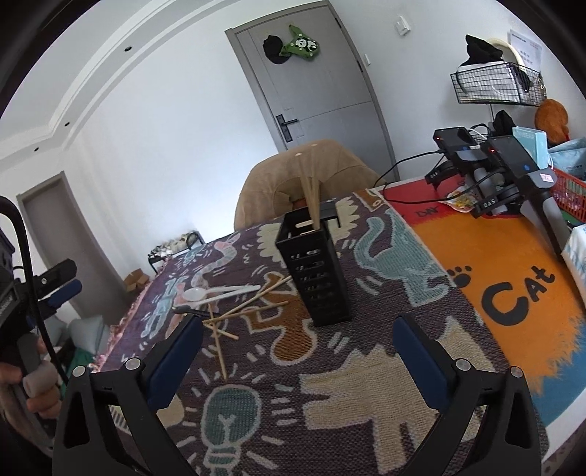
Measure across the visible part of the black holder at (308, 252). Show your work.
Physical size: about 14.0 cm
Opposite edges: (302, 208), (324, 325)
Apparent size = sqrt((324 - 302)^2 + (325 - 208)^2) = 119 px
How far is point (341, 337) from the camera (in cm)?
23.6
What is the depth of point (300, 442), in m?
0.147
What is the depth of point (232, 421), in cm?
18.1
